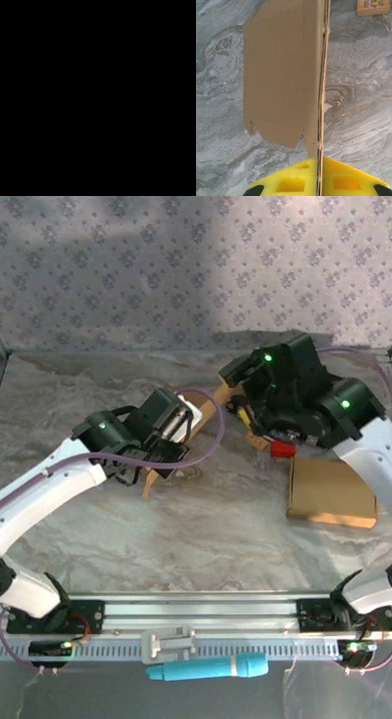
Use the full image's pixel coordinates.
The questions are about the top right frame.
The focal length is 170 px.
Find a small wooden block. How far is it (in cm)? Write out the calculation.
Pixel: (373, 6)
Edge pixels: (356, 7), (389, 7)
Size in the image = 389 - 356 = 33 px
True size ≈ 6.1 cm
Depth = focal length · true size / size in the image = 170 · 6.1 / 33 = 31.4 cm
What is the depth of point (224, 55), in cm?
40.3
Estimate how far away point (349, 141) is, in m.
0.315
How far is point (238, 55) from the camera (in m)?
0.395
